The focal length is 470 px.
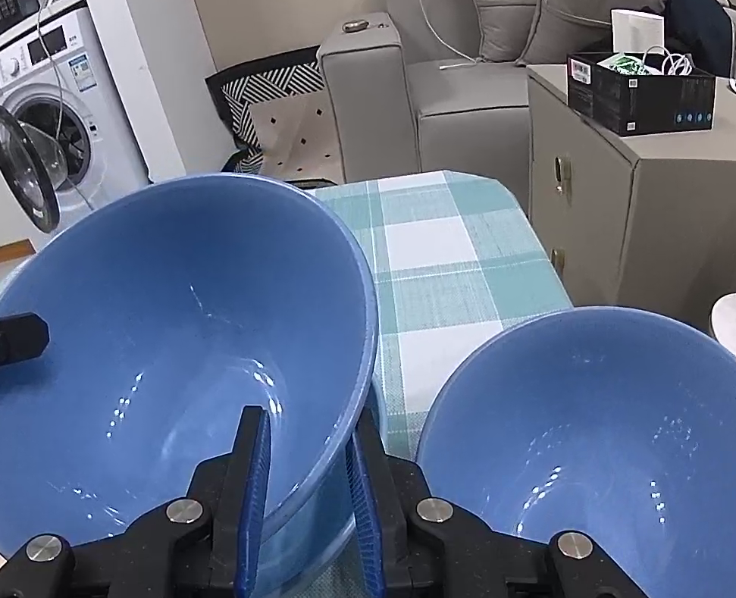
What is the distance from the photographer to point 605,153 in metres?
0.498

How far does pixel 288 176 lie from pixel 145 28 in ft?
2.512

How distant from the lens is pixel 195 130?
4.693ft

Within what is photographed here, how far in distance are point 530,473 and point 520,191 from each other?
3.225ft

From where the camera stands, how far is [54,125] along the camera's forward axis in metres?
1.152

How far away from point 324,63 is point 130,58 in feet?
2.106

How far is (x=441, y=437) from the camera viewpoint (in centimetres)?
17.6

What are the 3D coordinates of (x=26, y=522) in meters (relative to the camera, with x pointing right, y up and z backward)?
(-0.119, -0.081, -0.118)

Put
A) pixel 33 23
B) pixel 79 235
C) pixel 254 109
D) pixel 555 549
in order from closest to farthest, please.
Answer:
1. pixel 555 549
2. pixel 79 235
3. pixel 33 23
4. pixel 254 109

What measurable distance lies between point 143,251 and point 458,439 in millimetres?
163

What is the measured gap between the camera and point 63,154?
1149 mm

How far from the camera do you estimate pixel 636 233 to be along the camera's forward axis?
0.468 m

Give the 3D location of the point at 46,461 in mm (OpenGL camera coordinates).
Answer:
(-130, -68, -149)

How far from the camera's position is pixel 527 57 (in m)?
1.176

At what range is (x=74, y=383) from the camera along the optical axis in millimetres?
178

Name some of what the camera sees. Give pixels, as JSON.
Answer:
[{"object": "bowl beneath", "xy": [307, 531]}]

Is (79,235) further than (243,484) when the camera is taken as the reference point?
Yes

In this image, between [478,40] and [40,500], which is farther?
[478,40]
